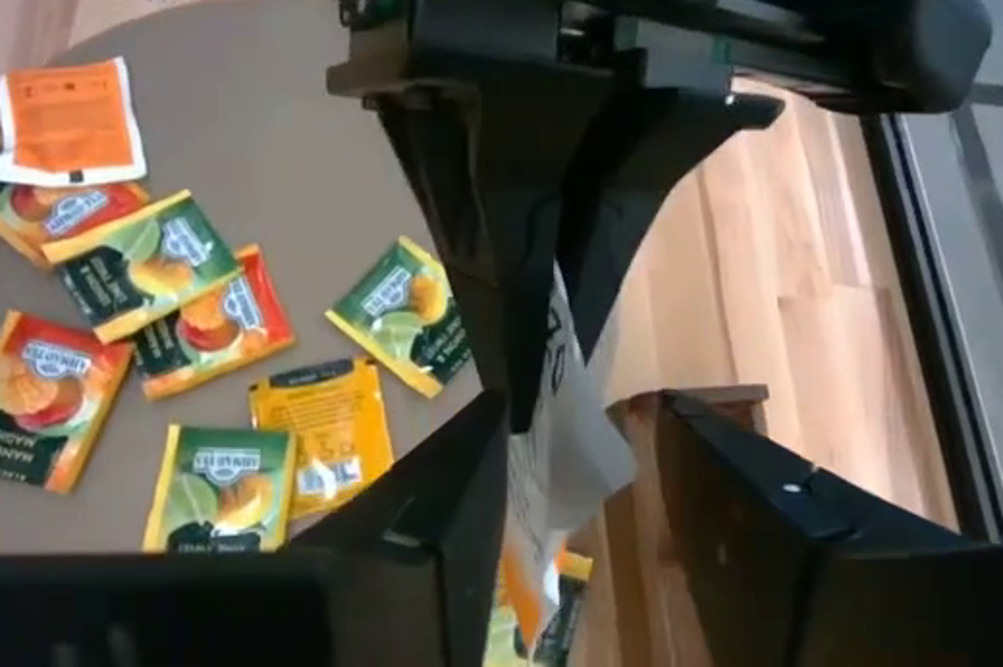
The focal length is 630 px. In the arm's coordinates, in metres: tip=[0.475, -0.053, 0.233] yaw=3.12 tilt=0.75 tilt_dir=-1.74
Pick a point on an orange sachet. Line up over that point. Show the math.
Orange sachet: pixel (72, 145)
Where the gripper would land: (588, 432)
Error right in the image ≈ -0.239 m
Error up in the image ≈ 0.190 m
Image right, in the arm's axes = (cos(yaw), sin(yaw)) = (cos(3.12), sin(3.12)) = (-1.000, 0.022)
Image up, in the arm's axes = (-sin(yaw), cos(yaw)) = (-0.022, -1.000)
Move = error right * image right + error up * image up = -0.239 * (-1.000, 0.022) + 0.190 * (-0.022, -1.000) = (0.235, -0.195) m
Target = tip + move = (0.475, -0.053) + (0.235, -0.195) = (0.710, -0.248) m
Length of the move = sqrt(0.235^2 + (-0.195)^2) = 0.305 m
Already lined up (within 0.02 m)? 0.305 >= 0.02, so no
